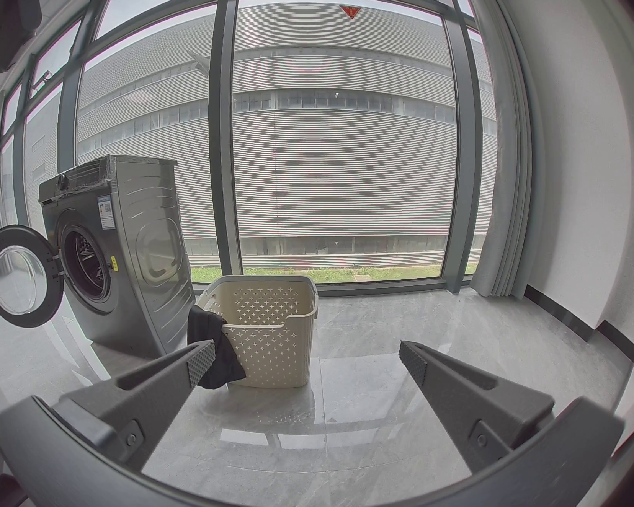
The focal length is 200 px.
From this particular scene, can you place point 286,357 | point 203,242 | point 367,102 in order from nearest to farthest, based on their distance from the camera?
point 286,357, point 367,102, point 203,242

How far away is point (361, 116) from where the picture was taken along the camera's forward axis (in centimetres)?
95.3

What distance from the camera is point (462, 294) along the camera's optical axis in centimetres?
123.4

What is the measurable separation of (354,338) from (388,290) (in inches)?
19.89

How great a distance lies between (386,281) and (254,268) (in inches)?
35.10

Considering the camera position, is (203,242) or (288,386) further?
(203,242)

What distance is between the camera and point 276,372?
60.5cm

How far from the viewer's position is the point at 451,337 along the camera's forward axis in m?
0.87

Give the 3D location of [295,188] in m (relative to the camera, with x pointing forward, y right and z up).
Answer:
(1.063, -0.118, 0.358)

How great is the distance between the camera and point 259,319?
809mm

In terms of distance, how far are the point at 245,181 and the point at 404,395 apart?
1241 millimetres

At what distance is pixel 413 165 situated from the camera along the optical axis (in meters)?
1.08

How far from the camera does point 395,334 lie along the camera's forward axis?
92.7 centimetres

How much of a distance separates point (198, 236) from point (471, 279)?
188.0 centimetres

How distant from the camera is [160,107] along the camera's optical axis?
0.81 metres

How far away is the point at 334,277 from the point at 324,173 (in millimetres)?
647

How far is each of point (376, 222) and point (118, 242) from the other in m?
1.25

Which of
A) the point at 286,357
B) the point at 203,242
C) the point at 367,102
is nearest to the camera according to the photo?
the point at 286,357

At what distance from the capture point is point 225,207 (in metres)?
0.96

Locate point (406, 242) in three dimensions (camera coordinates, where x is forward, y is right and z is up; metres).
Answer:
(1.253, 0.585, 0.071)

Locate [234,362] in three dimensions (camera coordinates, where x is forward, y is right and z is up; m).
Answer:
(0.543, -0.248, -0.343)

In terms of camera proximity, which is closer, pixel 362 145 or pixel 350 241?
pixel 362 145

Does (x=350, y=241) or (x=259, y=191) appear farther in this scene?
(x=350, y=241)
